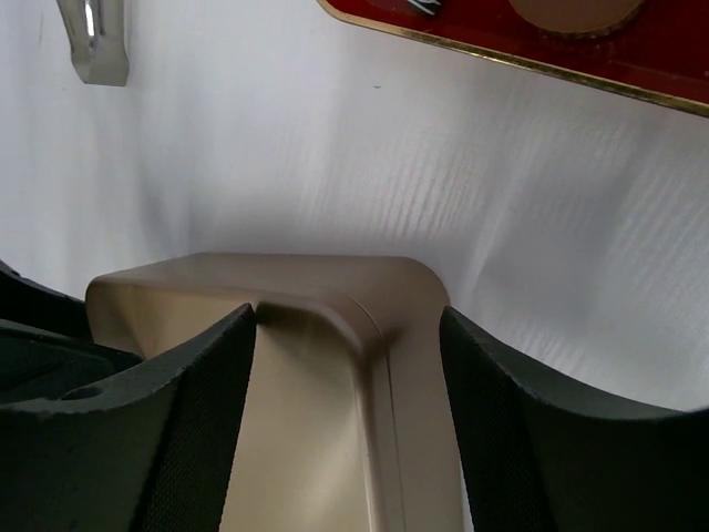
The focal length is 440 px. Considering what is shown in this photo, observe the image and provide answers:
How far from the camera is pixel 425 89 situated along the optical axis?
16.2cm

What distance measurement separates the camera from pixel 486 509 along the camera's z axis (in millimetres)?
99

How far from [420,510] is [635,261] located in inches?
4.55

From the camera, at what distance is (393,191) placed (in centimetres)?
18.0

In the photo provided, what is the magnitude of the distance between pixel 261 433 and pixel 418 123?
0.130 m

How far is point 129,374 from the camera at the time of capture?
0.293 feet

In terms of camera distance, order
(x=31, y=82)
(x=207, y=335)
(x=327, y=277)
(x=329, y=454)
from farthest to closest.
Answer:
1. (x=31, y=82)
2. (x=327, y=277)
3. (x=329, y=454)
4. (x=207, y=335)

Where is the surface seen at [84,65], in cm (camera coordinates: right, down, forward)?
(-16.1, -11.8, 25.4)

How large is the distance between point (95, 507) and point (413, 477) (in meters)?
0.117

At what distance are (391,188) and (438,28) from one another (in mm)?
61

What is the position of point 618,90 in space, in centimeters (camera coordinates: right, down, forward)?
(7.5, -5.0, 12.2)

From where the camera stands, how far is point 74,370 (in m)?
0.190

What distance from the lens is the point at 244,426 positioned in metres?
0.161

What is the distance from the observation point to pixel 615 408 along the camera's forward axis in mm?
66

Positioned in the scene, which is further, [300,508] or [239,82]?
[239,82]

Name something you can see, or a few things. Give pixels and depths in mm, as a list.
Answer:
- tin (331, 288): 145 mm

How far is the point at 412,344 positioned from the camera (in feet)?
0.494

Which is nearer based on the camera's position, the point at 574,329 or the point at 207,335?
the point at 207,335
